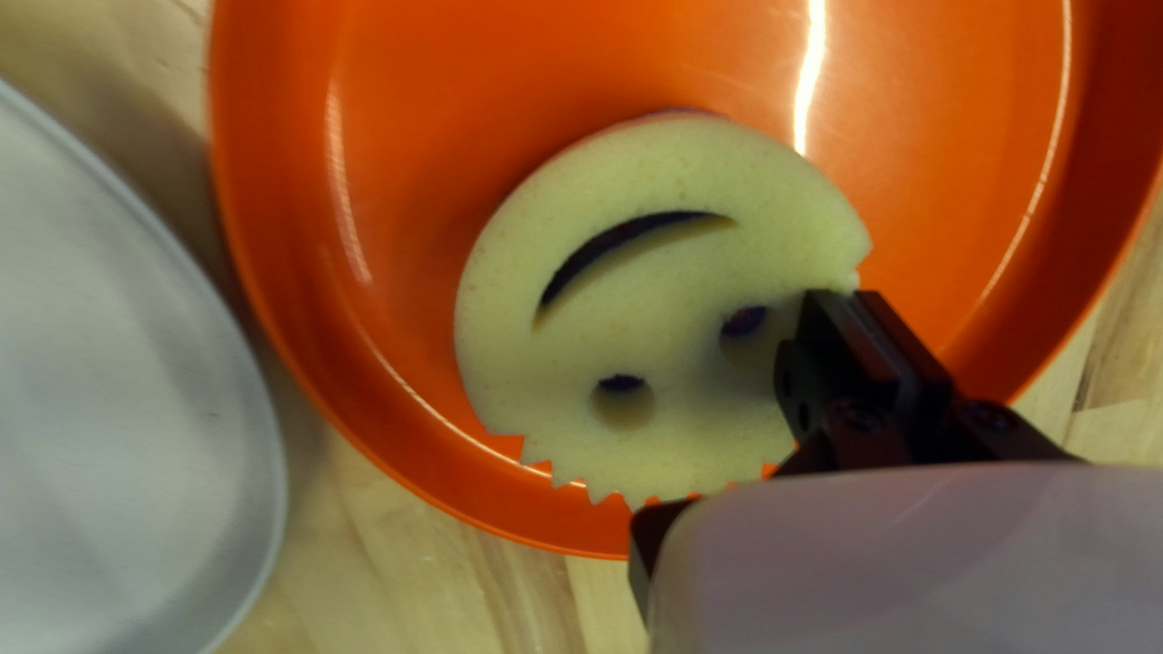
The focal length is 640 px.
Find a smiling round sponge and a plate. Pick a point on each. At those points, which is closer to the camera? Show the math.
Smiling round sponge: pixel (656, 246), depth ~ 14.6 cm
Plate: pixel (971, 109), depth ~ 18.7 cm
Depths: 14.6 < 18.7
Closer to the camera: smiling round sponge
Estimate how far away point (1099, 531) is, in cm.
7.0
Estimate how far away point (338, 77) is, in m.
0.16
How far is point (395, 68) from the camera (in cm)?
16.0
